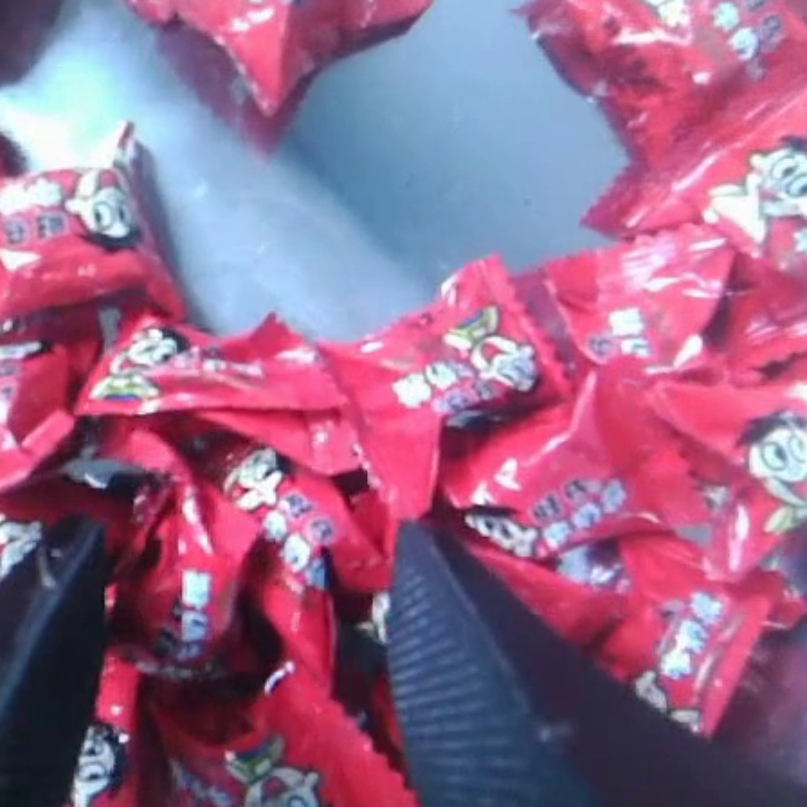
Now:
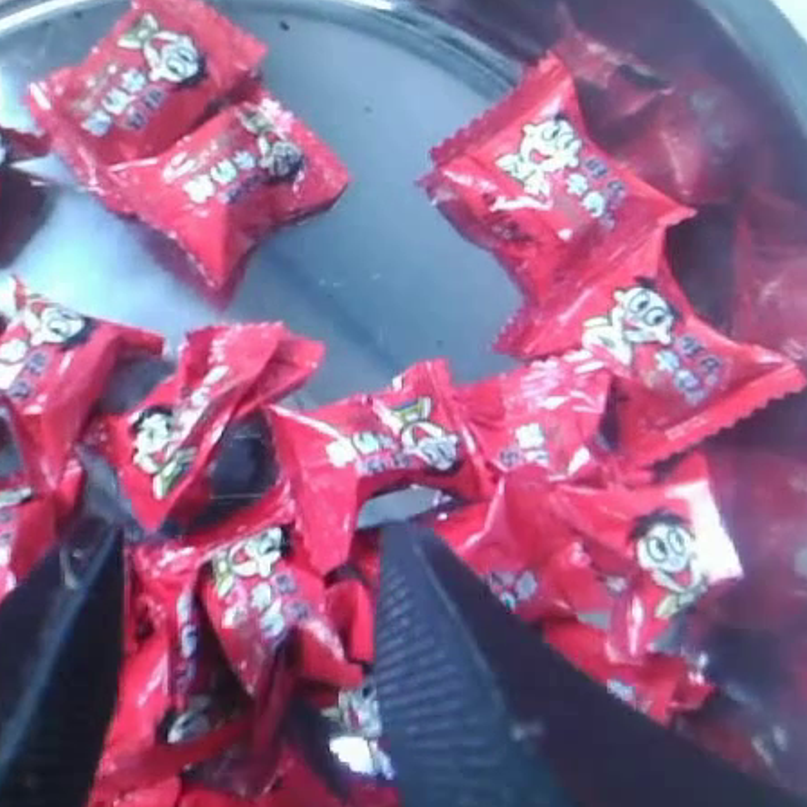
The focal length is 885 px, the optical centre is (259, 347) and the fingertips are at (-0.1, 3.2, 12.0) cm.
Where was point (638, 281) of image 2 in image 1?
[786, 142]
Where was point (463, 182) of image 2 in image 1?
[582, 6]
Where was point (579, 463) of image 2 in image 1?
[688, 354]
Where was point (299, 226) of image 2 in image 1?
[370, 51]
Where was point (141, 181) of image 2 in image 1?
out of view
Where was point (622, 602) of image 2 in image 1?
[724, 514]
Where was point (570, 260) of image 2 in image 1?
[701, 113]
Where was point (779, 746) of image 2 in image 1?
out of view
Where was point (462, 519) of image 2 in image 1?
[540, 420]
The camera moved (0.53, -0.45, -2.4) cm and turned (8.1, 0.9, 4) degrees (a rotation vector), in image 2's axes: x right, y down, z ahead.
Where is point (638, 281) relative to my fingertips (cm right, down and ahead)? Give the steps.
In image 1: (786, 142)
Lens distortion: small
Corrected for the turn = (786, 142) rotated by (-8.1, -0.9, -4) degrees = (744, 237)
Disparity in x = 744 - 638 = 106 px
Pixels from centre = 744 - 259 = 485 px
Depth = (focal length * move right - pixels from centre * move ahead) / disparity = (885 * 0.53 - 485 * (-2.4)) / 106 = (469.05 - (-1164)) / 106 = 1633.05 / 106 = 15.4 cm
Right of the camera = (x - centre x) * depth / focal length = (638 - 259) * 15.4 / 885 = 6.6 cm
Down from the camera = (y - centre y) * depth / focal length = (281 - 347) * 15.4 / 885 = -1.1 cm
Offset = (right, down, depth) - fingertips = (6.6, -1.1, 15.4) - (-0.1, 3.2, 12.0) = (6.7, -4.3, 3.4) cm
Is that point where the fingertips would close? no
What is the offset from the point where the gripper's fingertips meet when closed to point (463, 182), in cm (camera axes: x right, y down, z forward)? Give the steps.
In image 1: (582, 6)
Lens distortion: small
Corrected for the turn = (582, 6) rotated by (-8.1, -0.9, -4) degrees = (533, 125)
Disparity in x = 533 - 463 = 70 px
Pixels from centre = 533 - 259 = 274 px
Depth = (focal length * move right - pixels from centre * move ahead) / disparity = (885 * 0.53 - 274 * (-2.4)) / 70 = (469.05 - (-657.6)) / 70 = 1126.65 / 70 = 16.1 cm
Right of the camera = (x - centre x) * depth / focal length = (463 - 259) * 16.1 / 885 = 3.7 cm
Down from the camera = (y - centre y) * depth / focal length = (182 - 347) * 16.1 / 885 = -3.0 cm
Offset = (right, down, depth) - fingertips = (3.7, -3.0, 16.1) - (-0.1, 3.2, 12.0) = (3.8, -6.2, 4.1) cm
Is that point where the fingertips would close? no
